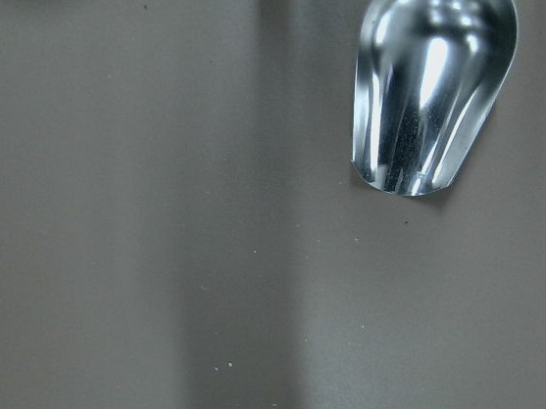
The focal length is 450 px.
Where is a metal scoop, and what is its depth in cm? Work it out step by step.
Position in the image: (435, 55)
Edge pixels: (356, 90), (495, 97)
Size in pixels = sqrt((495 - 356)**2 + (97 - 90)**2) = 139 px
Actual size ~ 8.9 cm
Distance from the camera = focal length * actual size / size in pixels = 450 * 8.9 / 139 = 28.8 cm
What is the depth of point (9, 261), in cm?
35.1
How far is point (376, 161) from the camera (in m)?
0.314
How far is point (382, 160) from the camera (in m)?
0.314
